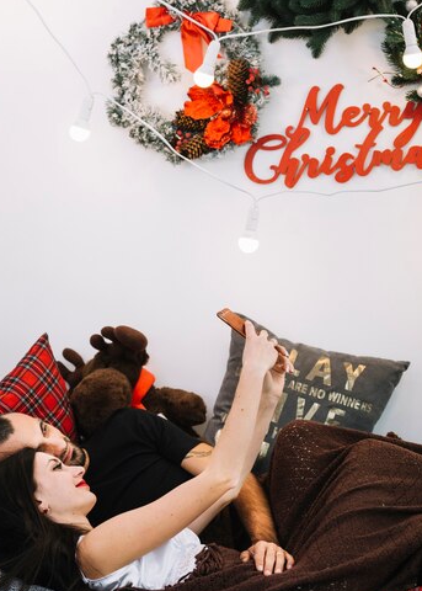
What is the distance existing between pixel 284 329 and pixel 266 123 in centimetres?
74

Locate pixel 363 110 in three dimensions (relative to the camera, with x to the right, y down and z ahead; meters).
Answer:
(0.53, -0.64, 2.63)

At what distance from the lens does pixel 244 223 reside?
2.80 meters

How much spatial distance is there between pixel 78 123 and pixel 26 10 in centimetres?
84

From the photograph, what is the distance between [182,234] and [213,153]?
1.09ft

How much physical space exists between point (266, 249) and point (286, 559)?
1.21 m

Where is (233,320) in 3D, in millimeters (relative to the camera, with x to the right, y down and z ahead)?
(55, 62, 1902)

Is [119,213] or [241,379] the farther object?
[119,213]

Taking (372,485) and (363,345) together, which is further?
(363,345)

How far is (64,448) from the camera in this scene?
82.4 inches

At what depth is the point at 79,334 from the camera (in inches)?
117

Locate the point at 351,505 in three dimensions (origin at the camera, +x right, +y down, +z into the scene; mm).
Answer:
(345, 516, 1915)

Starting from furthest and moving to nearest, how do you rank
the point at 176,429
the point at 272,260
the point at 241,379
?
the point at 272,260 → the point at 176,429 → the point at 241,379

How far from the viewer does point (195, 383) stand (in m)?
2.90

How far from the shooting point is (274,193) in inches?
109

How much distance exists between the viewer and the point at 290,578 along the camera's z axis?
5.83ft

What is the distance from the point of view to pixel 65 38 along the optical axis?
9.40 feet

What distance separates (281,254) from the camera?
2787 millimetres

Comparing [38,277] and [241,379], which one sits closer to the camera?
[241,379]

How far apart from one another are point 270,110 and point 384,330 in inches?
34.6

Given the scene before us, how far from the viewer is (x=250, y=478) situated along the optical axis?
2271 mm

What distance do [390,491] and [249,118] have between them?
4.42ft

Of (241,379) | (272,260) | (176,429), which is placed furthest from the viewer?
(272,260)
